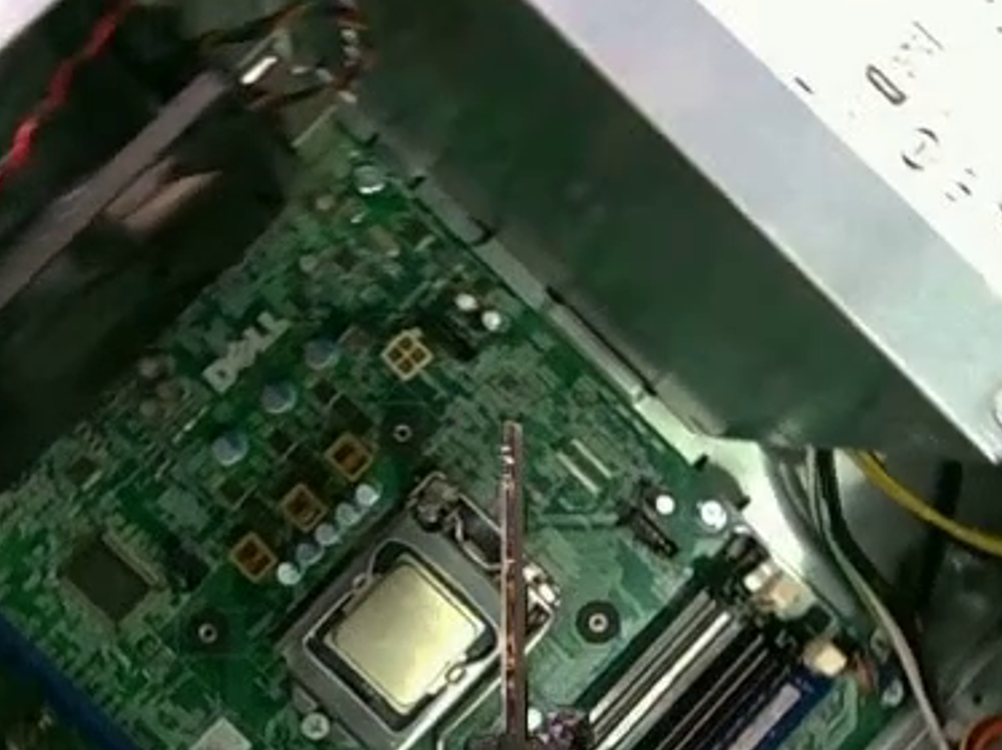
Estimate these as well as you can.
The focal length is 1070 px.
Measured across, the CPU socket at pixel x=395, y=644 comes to 5.7 cm.
